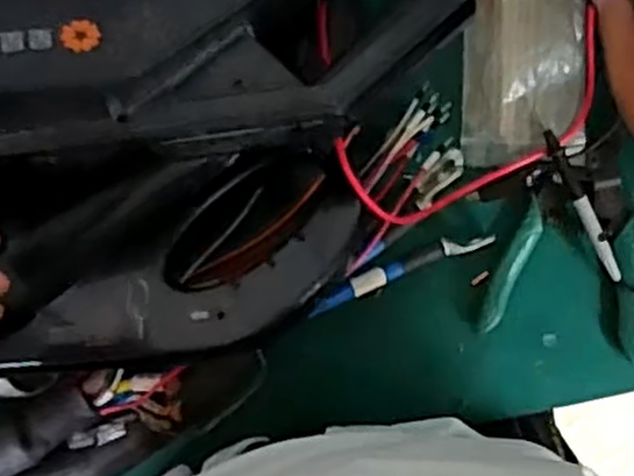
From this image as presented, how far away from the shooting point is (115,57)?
37.6 centimetres

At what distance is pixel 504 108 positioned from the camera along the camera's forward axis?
482 mm

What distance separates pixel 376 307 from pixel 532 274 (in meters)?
0.10

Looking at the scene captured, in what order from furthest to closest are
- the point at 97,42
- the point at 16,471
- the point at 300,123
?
the point at 16,471 > the point at 300,123 > the point at 97,42

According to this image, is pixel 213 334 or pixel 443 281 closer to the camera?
pixel 213 334

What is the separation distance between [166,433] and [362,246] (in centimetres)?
15.0

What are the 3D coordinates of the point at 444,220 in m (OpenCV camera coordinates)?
(0.078, -0.010, 0.490)

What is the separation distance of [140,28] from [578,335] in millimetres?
309

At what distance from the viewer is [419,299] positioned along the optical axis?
502 mm

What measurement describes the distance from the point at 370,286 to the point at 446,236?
5.7 centimetres

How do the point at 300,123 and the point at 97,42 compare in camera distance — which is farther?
the point at 300,123

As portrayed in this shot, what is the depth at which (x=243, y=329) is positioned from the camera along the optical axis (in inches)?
16.48

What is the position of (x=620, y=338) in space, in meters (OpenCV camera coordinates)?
(0.189, 0.063, 0.490)

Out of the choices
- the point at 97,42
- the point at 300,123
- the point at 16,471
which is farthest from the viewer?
the point at 16,471

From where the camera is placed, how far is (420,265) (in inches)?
19.22

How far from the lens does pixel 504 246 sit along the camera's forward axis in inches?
19.51

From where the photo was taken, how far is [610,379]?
49.7cm

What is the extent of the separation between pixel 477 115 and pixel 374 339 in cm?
15.0

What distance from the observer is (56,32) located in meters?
0.37

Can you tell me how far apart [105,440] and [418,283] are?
193 mm

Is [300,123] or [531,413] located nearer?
[300,123]

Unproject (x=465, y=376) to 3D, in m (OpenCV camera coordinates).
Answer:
(0.092, 0.085, 0.499)

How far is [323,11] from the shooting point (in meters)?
0.46
